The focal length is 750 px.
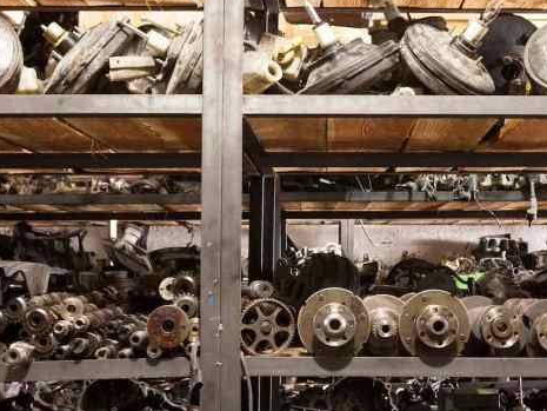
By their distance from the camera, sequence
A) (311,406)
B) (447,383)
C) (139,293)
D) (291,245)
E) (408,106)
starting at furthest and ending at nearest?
(291,245) > (447,383) > (311,406) > (139,293) > (408,106)

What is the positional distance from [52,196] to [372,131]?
9.18 feet

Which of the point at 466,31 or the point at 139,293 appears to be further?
the point at 139,293

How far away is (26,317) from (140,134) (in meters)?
0.81

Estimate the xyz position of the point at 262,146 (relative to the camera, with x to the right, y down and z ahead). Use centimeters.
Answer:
(-4, -25, 323)

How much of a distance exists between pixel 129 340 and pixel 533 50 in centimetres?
164

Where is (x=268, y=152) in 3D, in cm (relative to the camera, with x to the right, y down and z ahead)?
(-2, -24, 340)

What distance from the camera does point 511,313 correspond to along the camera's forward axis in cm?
248

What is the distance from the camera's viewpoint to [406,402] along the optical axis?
5094 mm

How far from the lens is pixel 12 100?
2.44m

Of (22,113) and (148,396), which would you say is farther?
(148,396)

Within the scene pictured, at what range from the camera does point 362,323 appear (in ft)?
7.98

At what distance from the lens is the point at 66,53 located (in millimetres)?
2636

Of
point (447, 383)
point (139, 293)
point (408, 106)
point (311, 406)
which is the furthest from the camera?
point (447, 383)

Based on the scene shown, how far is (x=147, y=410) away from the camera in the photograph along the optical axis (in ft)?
11.4

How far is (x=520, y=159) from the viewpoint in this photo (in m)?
3.39

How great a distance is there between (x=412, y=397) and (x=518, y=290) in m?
2.17

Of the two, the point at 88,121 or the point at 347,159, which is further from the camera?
the point at 347,159

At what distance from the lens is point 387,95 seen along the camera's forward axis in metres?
2.35

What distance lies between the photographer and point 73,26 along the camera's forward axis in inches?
136

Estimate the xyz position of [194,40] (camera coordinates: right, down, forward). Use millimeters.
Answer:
(-246, -521, 2442)

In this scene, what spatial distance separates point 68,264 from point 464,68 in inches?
117

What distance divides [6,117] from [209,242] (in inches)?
31.1
